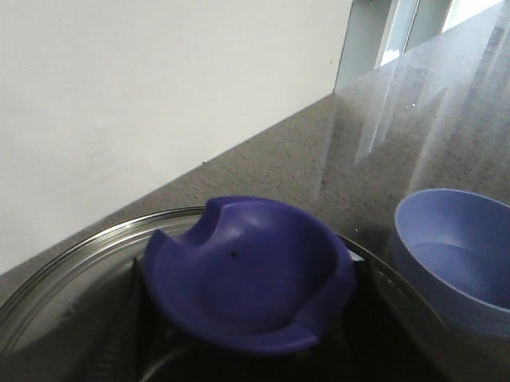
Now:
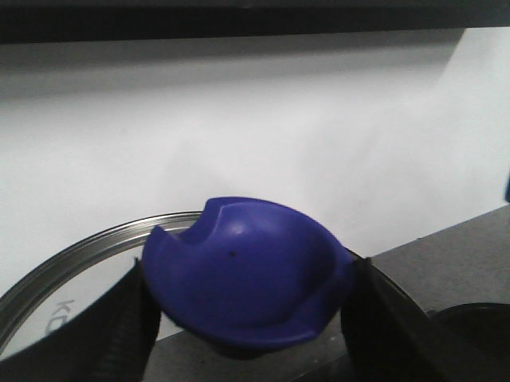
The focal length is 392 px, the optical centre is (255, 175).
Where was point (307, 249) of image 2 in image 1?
moved
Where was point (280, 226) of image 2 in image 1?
moved
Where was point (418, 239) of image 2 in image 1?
[202, 164]
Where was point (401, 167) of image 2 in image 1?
[151, 81]
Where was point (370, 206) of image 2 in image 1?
[121, 134]
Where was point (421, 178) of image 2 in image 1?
[184, 94]
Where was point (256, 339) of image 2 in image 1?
on the gripper
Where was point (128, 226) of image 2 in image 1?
moved
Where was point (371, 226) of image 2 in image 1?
[132, 158]
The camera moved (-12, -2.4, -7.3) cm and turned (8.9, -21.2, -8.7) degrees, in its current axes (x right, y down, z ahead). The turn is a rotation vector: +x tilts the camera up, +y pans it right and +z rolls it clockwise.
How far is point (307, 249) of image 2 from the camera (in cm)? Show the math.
In image 1: it moved, so can't triangulate
Estimated depth ≈ 12.3 cm
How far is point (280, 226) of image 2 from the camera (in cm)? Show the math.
In image 1: it moved, so can't triangulate
Estimated depth ≈ 13.3 cm
